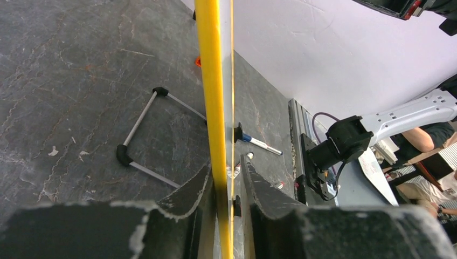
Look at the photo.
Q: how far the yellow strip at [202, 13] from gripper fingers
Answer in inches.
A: 3.9in
